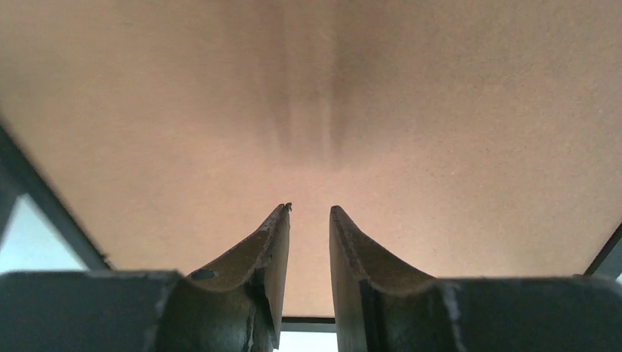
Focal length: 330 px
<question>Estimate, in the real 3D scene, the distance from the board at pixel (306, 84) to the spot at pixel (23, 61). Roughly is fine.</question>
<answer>0.13 meters.</answer>
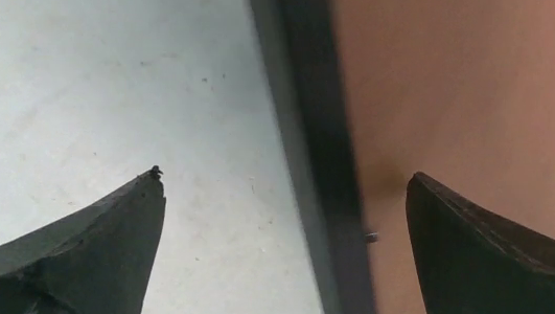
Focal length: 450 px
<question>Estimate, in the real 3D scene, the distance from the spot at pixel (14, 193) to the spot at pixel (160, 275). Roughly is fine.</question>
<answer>0.08 meters.</answer>
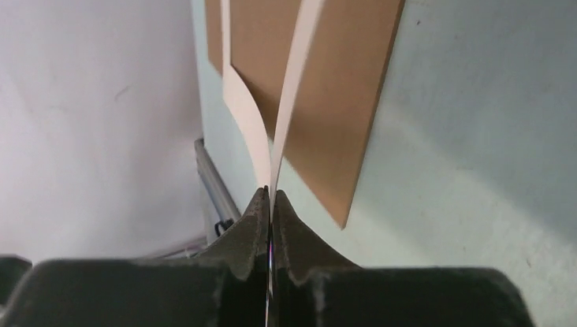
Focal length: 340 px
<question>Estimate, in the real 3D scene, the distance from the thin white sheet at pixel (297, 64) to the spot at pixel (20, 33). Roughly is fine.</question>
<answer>0.45 meters.</answer>
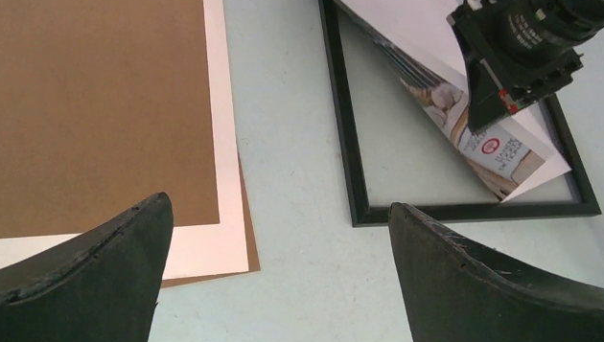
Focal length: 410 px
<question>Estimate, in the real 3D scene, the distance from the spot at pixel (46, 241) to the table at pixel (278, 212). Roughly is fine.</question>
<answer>0.22 meters.</answer>
